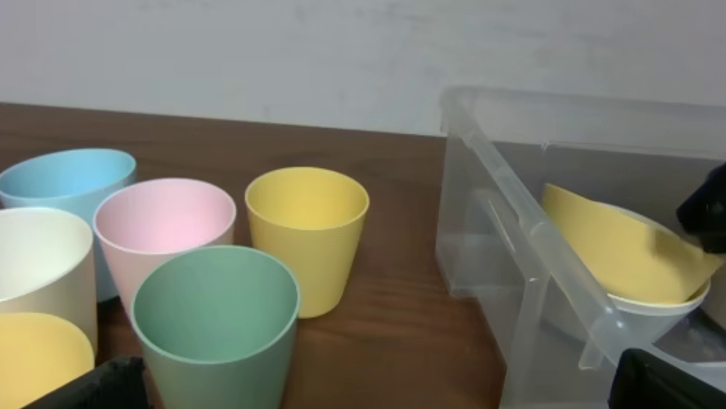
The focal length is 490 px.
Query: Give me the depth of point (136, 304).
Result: That's 217 millimetres.
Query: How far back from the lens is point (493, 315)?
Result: I'd estimate 319 millimetres.
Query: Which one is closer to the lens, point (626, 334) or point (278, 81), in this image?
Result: It looks like point (626, 334) is nearer.
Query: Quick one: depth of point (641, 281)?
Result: The depth is 295 millimetres.
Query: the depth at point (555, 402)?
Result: 214 millimetres, roughly.
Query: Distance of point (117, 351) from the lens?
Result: It's 299 millimetres away.
